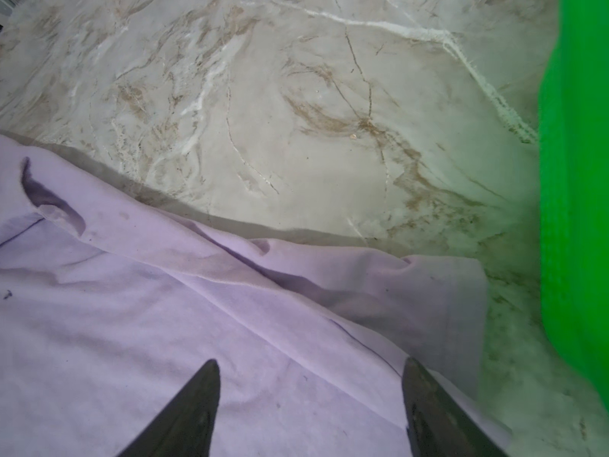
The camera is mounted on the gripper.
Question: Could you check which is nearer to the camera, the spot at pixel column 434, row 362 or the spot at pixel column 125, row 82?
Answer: The spot at pixel column 434, row 362

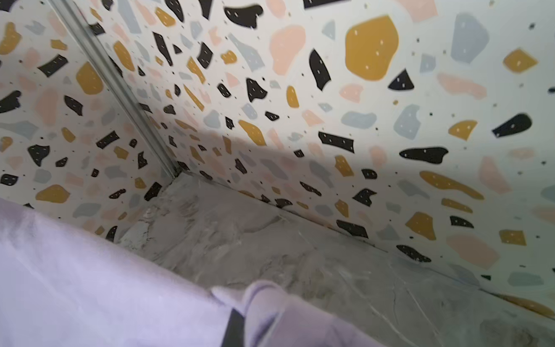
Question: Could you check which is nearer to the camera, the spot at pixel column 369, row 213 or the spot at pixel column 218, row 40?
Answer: The spot at pixel column 218, row 40

